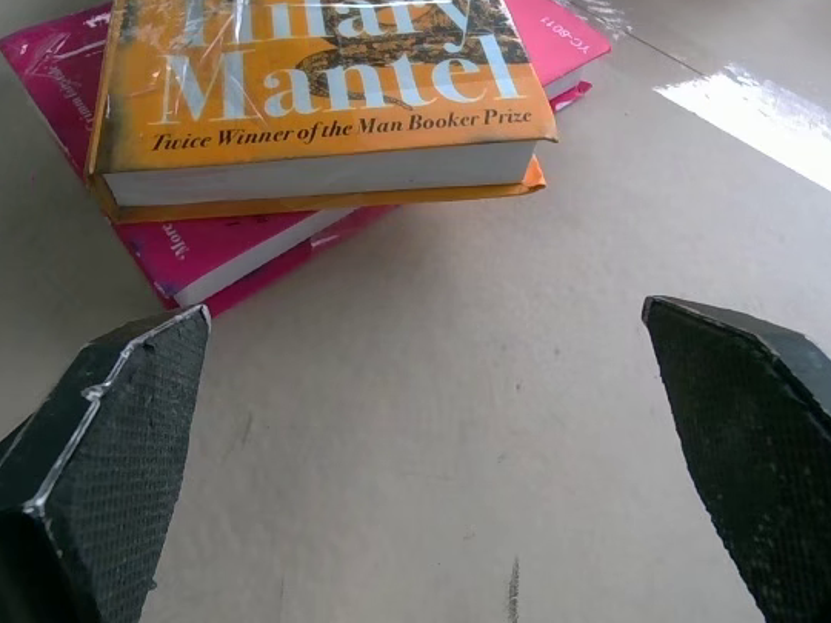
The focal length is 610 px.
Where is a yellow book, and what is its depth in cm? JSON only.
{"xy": [314, 49], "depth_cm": 18.0}
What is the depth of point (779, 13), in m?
0.32
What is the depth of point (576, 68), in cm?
23.7
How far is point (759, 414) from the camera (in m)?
0.07
